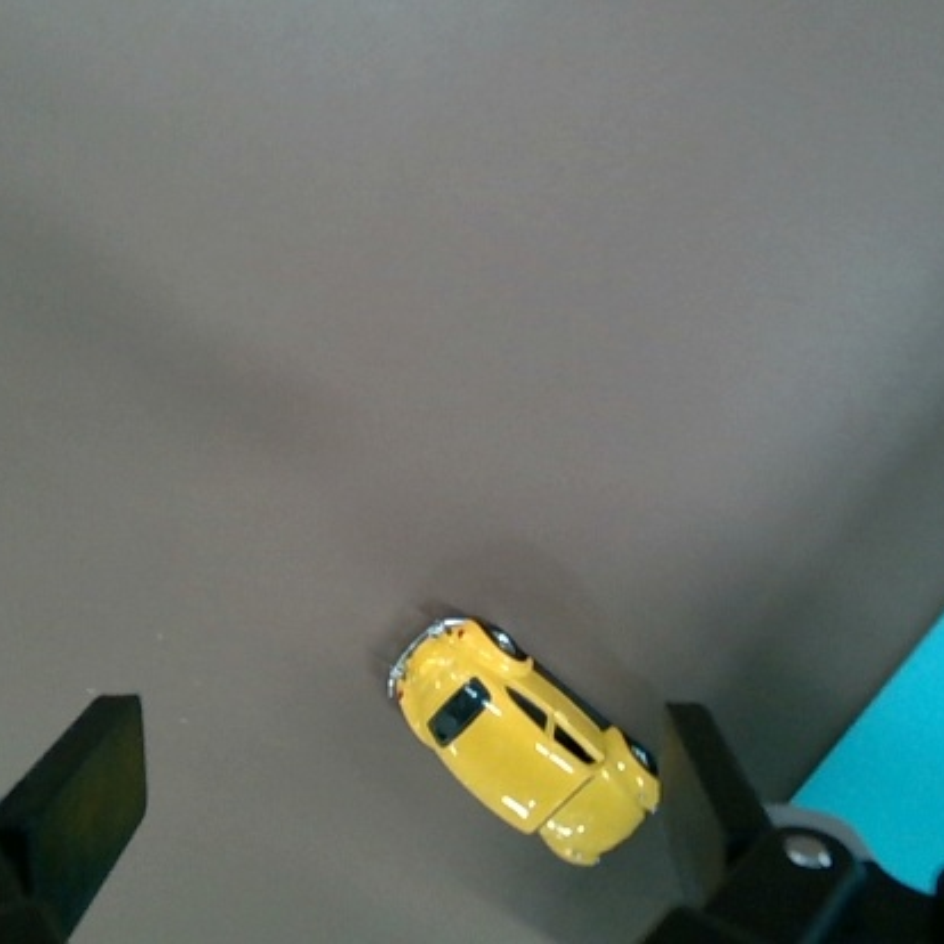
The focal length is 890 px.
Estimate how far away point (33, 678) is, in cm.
33.8
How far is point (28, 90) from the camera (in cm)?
29.8
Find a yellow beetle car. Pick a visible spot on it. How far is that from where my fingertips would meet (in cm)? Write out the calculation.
Where the fingertips would meet: pixel (410, 721), depth ≈ 16.4 cm
Yellow beetle car: pixel (523, 737), depth ≈ 30.4 cm
Forward = object depth − fingertip depth = 30.4 − 16.4 = 14.0 cm
Right of the fingertips ≈ 3.0 cm
Down from the fingertips ≈ 5.7 cm
Total distance = √(forward² + right² + down²) = √(14.0² + 3.0² + 5.7²) = 15.4 cm
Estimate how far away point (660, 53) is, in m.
0.292
